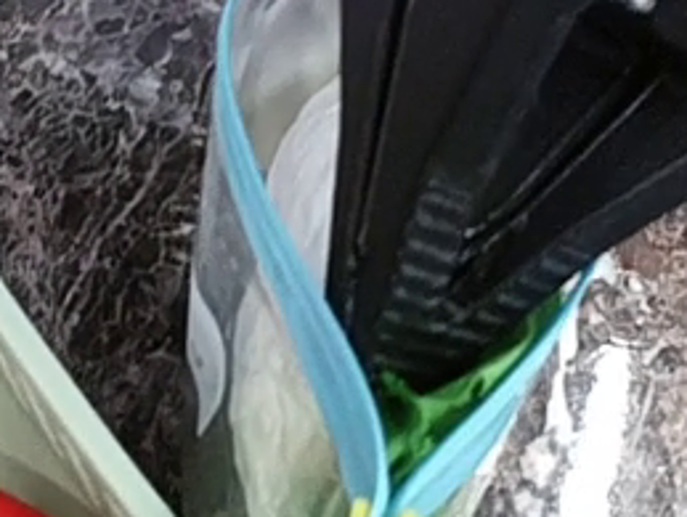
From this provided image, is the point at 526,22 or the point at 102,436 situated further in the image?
the point at 102,436

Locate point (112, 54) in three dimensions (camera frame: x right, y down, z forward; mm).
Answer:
(-74, -65, 282)

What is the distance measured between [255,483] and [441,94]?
7.3 centimetres

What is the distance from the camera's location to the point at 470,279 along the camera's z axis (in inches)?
4.81

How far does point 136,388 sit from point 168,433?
15 millimetres

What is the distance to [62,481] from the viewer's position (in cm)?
22.6

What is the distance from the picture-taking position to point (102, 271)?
25.2 cm

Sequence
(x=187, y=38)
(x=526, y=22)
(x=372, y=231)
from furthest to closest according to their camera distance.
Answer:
1. (x=187, y=38)
2. (x=372, y=231)
3. (x=526, y=22)

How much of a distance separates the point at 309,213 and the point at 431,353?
45 mm

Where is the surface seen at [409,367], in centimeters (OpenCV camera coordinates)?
(0.9, 1.5, 12.1)

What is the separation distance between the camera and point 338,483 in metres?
0.13

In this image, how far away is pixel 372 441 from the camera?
11.3 centimetres

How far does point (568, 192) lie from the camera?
120 millimetres

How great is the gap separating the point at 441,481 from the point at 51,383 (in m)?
0.07

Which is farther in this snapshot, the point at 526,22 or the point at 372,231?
the point at 372,231

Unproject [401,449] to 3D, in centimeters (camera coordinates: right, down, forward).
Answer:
(0.7, 2.5, 11.5)

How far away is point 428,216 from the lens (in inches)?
4.15

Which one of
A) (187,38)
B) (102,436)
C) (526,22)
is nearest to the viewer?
(526,22)

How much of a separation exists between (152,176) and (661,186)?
18.0 centimetres

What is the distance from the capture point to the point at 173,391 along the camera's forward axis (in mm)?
241

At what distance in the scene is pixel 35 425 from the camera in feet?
0.76
